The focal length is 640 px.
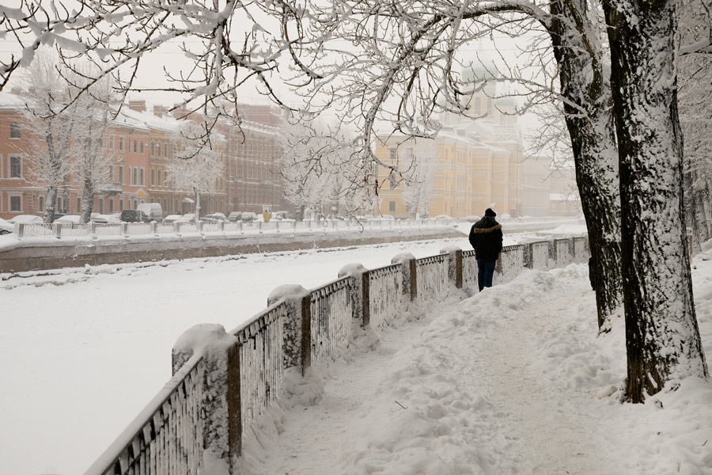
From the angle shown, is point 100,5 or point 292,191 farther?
point 292,191

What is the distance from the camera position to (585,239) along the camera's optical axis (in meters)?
26.4

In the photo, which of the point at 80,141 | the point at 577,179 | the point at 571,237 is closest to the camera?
the point at 577,179

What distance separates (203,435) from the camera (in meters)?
4.58

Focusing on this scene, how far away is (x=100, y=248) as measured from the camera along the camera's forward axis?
30969 mm

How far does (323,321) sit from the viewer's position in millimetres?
8156

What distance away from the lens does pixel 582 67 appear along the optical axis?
339 inches

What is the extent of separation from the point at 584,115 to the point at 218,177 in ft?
218

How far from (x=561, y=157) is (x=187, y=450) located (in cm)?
2793

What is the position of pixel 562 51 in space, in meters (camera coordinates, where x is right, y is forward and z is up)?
(2.77, 8.65, 2.50)

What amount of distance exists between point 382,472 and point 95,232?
97.6 ft

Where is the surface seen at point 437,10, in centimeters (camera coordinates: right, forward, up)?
(96, 766, 269)

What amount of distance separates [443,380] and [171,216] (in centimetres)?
5715

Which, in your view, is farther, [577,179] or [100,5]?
[577,179]

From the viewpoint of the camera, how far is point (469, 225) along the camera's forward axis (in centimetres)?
7338

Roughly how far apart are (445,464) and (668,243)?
2.78 metres

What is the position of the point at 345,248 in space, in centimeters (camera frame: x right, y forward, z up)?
(-78, 4709, -78)

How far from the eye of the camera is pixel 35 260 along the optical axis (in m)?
28.0

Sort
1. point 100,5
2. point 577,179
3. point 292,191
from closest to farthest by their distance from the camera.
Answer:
point 100,5
point 577,179
point 292,191

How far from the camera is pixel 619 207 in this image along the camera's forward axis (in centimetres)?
833

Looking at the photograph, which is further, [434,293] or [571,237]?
[571,237]

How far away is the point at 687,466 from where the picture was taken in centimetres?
438

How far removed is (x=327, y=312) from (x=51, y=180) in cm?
3886
